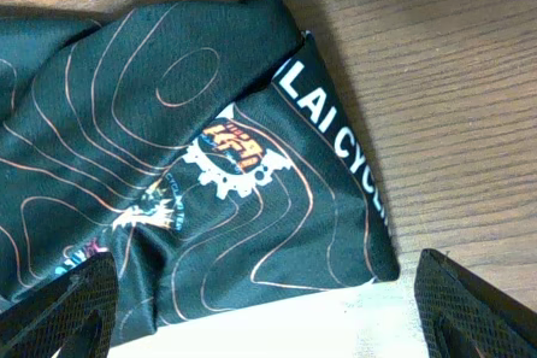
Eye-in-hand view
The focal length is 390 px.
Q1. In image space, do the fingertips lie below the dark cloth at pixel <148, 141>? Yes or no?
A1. Yes

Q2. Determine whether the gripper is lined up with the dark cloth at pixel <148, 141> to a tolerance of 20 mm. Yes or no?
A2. No

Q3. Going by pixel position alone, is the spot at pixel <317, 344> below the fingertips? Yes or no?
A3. Yes

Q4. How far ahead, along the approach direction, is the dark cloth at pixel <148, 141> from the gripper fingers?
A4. About 0.097 m

